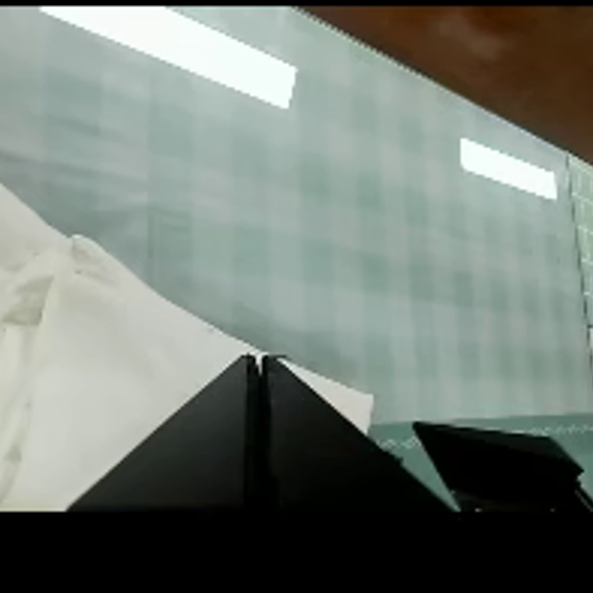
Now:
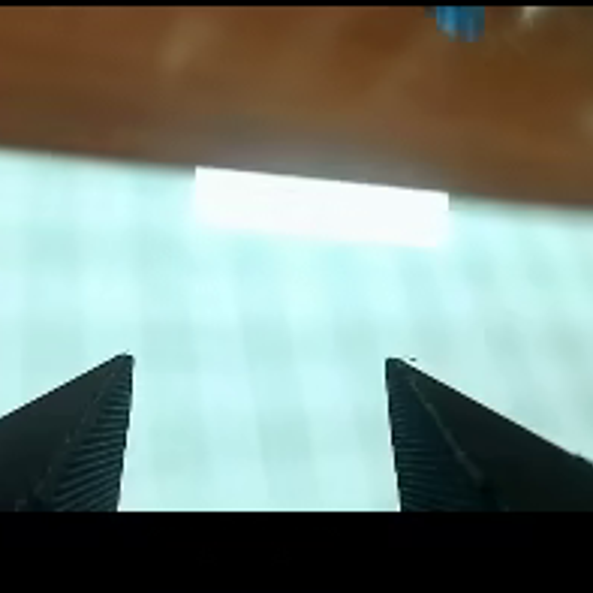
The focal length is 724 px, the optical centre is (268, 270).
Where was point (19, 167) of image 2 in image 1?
out of view
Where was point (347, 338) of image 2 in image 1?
[234, 166]
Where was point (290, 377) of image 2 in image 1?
[177, 187]
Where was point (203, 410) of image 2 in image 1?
[91, 195]
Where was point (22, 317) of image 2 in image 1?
out of view
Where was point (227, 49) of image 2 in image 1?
out of view
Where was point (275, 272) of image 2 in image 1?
[180, 82]
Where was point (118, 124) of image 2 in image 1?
out of view
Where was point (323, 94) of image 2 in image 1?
out of view
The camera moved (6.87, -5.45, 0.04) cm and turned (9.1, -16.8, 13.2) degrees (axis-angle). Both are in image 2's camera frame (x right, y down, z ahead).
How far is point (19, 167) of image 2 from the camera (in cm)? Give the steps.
In image 1: out of view, so can't triangulate
Depth by eye: about 51.0 cm
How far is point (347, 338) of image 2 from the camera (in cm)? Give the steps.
In image 1: (234, 166)
Lens distortion: small
Corrected for the turn = (234, 166) rotated by (-9.1, 16.8, -13.2) degrees = (438, 266)
Disparity in x = 438 - 347 = 91 px
Pixels from centre = 438 - 268 = 170 px
Depth = (focal length * move right - pixels from centre * move ahead) / disparity = (724 * 6.87 - 170 * 0.04) / 91 = (4973.88 - 6.8) / 91 = 4967.08 / 91 = 54.6 cm
